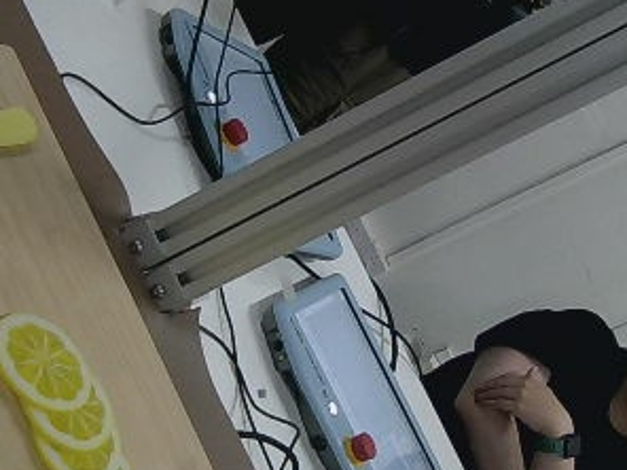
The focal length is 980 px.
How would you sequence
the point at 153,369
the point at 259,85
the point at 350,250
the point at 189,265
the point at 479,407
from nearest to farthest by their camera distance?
1. the point at 153,369
2. the point at 189,265
3. the point at 259,85
4. the point at 350,250
5. the point at 479,407

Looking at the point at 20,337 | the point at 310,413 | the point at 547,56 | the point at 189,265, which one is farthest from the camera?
the point at 310,413

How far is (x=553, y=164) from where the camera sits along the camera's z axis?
2438 mm

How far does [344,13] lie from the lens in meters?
1.594

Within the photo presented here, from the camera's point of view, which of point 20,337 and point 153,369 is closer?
point 20,337

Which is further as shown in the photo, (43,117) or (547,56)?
(43,117)

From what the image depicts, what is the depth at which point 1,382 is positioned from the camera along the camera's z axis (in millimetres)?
490

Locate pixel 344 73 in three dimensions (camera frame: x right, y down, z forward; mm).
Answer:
(51, -267, 1622)

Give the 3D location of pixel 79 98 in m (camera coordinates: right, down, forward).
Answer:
(-0.211, -0.124, 0.917)

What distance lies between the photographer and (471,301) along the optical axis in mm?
2569

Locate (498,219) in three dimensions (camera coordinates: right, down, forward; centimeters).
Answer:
(47.9, -4.2, 250.3)

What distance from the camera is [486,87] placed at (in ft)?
1.862

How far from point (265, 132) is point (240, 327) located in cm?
29.5

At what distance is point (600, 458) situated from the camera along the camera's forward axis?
63.54 inches

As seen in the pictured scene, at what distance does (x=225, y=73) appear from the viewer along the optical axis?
115.1cm

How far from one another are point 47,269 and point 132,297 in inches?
3.21

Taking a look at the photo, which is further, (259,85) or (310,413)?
(259,85)

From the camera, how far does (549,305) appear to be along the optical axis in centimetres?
250.6

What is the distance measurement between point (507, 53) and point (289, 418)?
20.79 inches

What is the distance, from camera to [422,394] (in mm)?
1318

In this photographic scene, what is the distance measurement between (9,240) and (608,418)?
132.6 centimetres

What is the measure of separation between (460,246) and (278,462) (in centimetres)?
169.5

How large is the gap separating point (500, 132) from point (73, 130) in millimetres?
285
